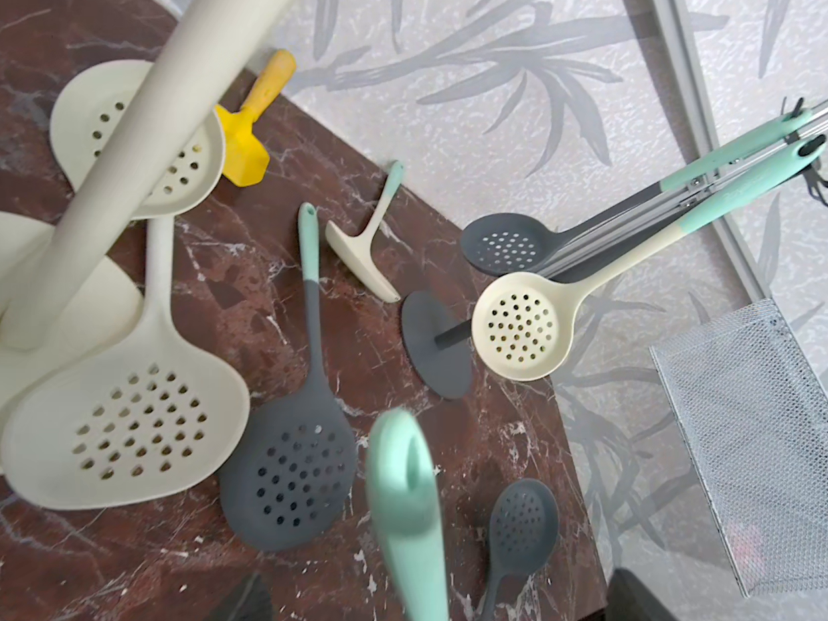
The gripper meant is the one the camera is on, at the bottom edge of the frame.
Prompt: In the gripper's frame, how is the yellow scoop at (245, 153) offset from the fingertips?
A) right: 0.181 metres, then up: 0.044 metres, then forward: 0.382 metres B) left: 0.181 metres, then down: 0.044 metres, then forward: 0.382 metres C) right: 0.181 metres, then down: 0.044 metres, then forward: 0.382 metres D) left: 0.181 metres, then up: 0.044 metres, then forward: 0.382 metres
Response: D

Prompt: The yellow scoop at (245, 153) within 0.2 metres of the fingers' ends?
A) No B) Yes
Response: A

